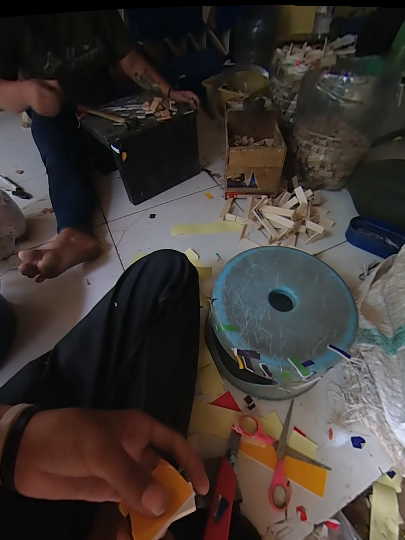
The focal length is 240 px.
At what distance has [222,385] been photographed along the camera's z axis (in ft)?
1.52

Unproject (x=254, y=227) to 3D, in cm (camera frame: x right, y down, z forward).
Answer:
(14.9, -12.1, 68.7)

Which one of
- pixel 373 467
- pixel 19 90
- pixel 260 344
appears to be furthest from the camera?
pixel 19 90

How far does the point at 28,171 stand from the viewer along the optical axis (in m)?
1.00

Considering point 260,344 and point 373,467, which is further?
point 373,467

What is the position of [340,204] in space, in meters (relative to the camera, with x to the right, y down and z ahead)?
(0.423, -0.202, 0.741)

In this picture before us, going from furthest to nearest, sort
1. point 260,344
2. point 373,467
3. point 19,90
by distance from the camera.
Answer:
point 19,90 → point 373,467 → point 260,344

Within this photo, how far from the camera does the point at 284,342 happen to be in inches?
13.84

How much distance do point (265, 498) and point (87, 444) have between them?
33.7 centimetres

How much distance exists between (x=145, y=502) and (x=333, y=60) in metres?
1.04

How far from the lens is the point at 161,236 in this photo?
0.70m

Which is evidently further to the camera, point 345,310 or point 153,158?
point 153,158

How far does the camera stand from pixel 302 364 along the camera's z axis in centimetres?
32.9

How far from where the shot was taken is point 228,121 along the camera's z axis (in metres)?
0.70

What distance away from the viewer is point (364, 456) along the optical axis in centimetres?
39.7

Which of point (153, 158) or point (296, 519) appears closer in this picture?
point (296, 519)

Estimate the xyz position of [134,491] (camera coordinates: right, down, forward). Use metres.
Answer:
(-0.049, 0.162, 0.176)

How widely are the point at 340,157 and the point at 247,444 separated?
0.74 meters

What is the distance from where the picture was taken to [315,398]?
17.73 inches

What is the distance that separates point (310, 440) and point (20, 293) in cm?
72.0

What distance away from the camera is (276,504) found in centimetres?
36.6

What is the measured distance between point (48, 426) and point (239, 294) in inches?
11.35

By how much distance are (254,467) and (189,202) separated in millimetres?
683
